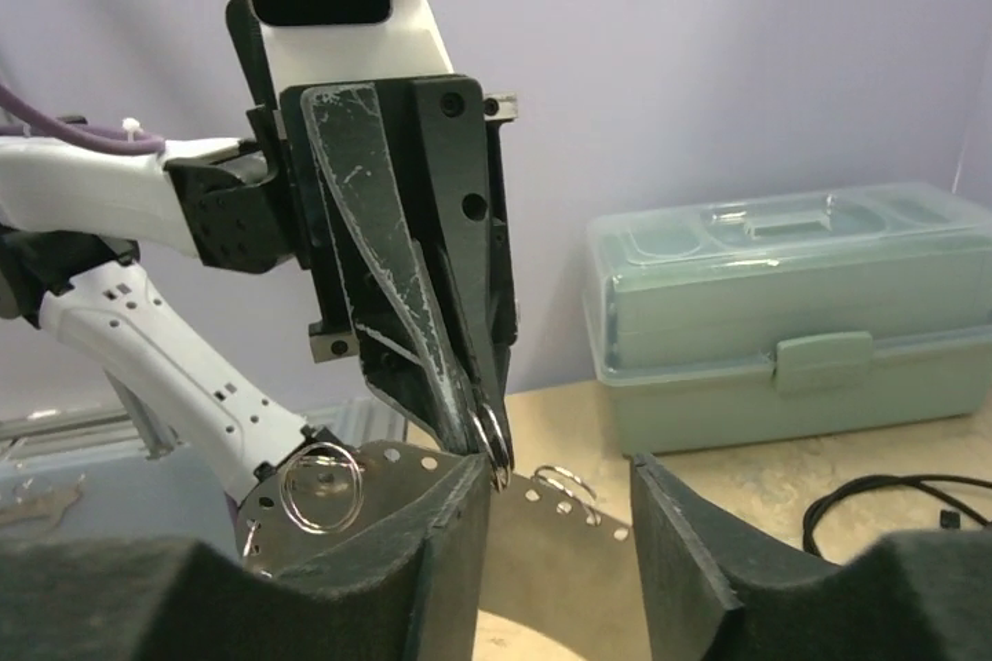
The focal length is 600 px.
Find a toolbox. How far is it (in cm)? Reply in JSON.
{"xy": [802, 316], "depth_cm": 56.7}
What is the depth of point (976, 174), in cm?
73.4
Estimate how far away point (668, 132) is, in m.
0.687
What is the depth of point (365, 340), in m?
0.210
